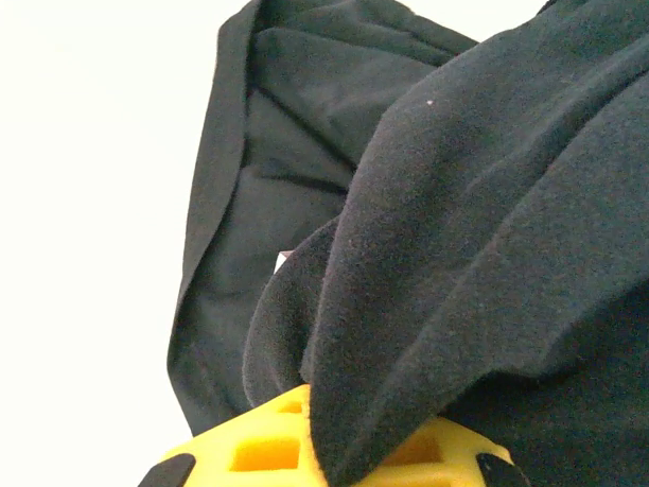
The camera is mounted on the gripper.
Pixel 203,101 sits 307 mm from the camera.
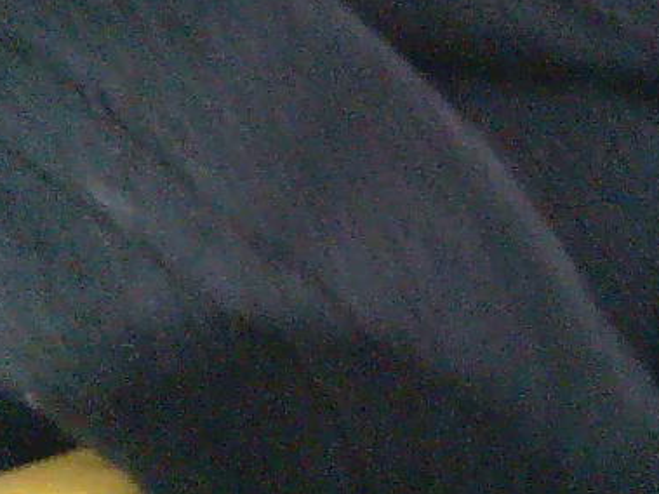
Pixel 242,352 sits 62 mm from the camera.
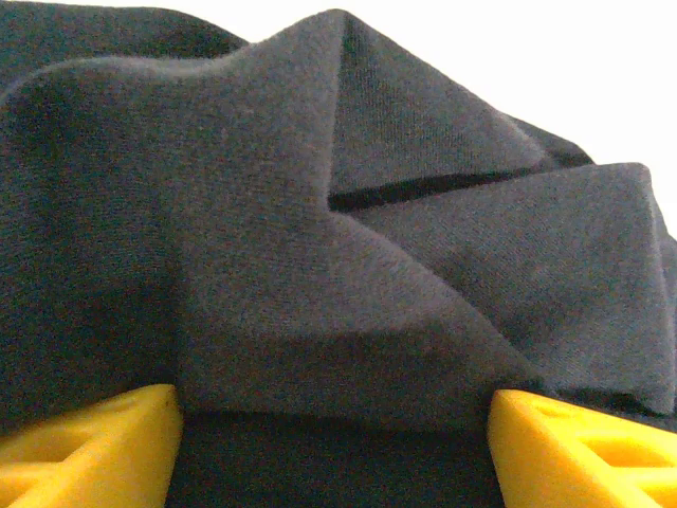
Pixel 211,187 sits 73 mm from the camera.
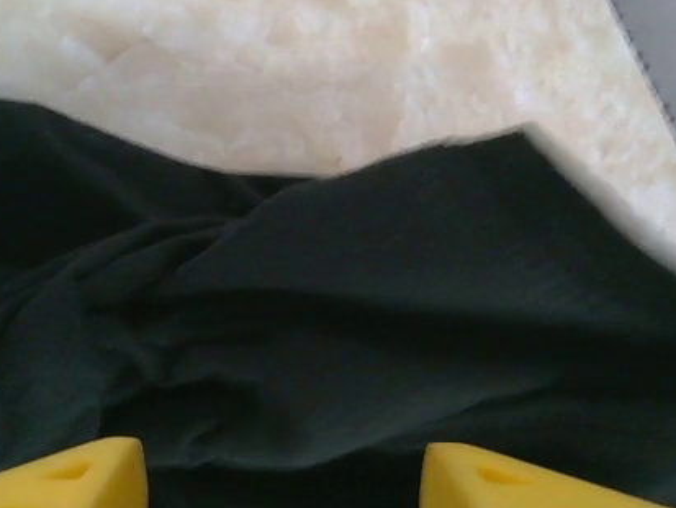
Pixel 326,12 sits 423 mm from the camera.
